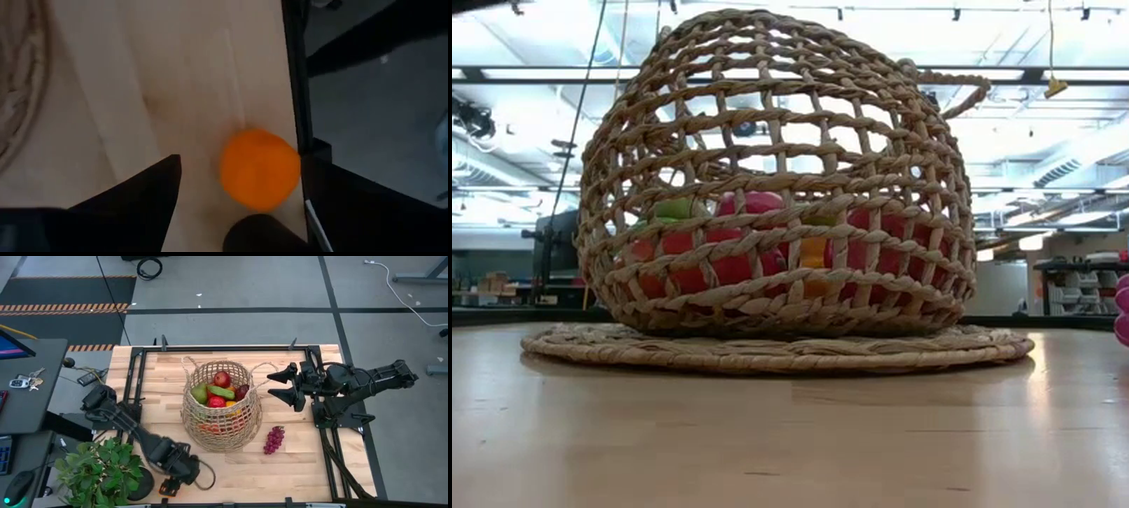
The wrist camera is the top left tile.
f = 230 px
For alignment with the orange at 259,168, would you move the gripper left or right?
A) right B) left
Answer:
A)
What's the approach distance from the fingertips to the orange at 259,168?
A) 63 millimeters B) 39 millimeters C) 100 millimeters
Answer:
C)
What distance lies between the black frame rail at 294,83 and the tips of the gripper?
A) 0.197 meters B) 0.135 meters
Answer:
A)
